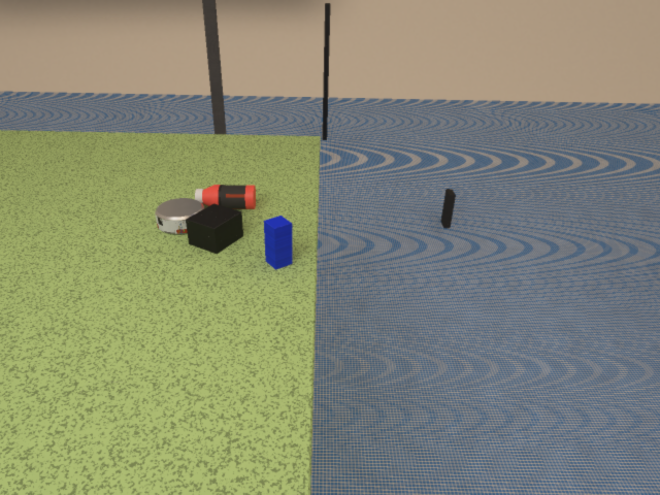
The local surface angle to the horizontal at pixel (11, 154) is 0°.
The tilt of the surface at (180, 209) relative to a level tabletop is 0°.
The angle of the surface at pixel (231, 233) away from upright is 0°.
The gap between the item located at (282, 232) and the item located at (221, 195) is 163 millimeters.
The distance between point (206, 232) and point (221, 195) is 144 millimeters.
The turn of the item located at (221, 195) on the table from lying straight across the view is 1°.
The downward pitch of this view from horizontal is 31°.
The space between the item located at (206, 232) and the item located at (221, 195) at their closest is 57 millimeters.
